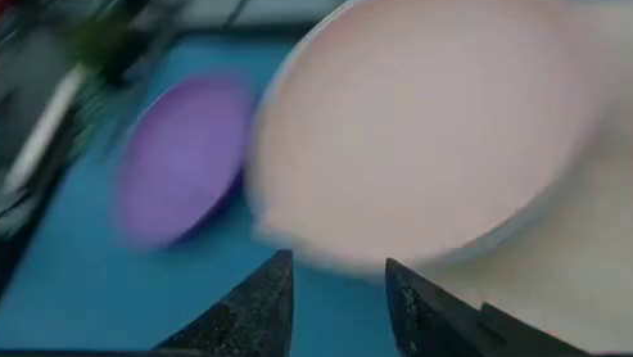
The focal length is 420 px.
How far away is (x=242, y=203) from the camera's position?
387 mm

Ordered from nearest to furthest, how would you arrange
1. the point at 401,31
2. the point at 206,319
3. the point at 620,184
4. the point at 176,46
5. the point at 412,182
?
the point at 206,319, the point at 620,184, the point at 412,182, the point at 401,31, the point at 176,46

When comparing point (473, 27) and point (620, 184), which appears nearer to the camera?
point (620, 184)

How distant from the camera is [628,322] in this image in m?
0.186

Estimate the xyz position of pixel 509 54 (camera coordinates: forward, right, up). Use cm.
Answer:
(23.4, 10.4, 6.7)

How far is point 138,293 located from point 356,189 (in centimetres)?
27.2

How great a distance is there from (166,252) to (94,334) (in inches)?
4.66

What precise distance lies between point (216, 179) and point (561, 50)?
308 millimetres

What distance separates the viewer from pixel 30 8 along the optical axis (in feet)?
7.572

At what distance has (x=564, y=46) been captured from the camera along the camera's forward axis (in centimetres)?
21.0

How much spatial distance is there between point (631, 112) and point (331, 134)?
0.539ft

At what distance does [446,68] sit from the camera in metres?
0.263

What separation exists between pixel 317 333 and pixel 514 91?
0.203 metres

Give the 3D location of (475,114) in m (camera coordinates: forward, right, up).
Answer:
(0.242, 0.090, 0.036)

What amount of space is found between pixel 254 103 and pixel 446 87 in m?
0.225

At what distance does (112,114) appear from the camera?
571 mm

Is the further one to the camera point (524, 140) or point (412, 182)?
point (412, 182)

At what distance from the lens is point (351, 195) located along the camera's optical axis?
261mm

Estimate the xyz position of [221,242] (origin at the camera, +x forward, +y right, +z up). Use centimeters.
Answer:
(38.1, -8.9, -5.9)

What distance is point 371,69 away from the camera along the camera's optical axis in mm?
291

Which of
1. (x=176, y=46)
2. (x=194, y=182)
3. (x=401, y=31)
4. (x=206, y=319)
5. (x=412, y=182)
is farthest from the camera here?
(x=176, y=46)

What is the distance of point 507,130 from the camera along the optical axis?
0.223 metres
